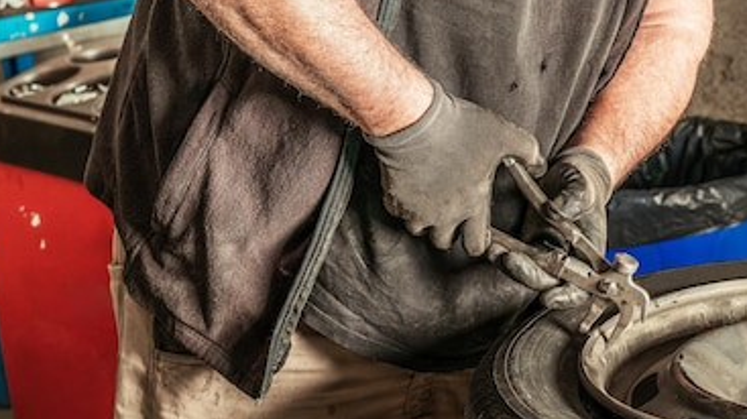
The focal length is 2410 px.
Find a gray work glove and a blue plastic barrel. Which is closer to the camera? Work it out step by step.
Gray work glove: at (450, 169), depth ≈ 233.9 cm
Blue plastic barrel: at (719, 241), depth ≈ 336.0 cm
Compare the depths: 233.9 < 336.0
Closer: gray work glove
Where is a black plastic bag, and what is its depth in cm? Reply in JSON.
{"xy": [705, 182], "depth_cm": 356.6}
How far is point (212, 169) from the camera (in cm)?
239.8
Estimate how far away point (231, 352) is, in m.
2.458
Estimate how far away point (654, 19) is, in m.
2.679
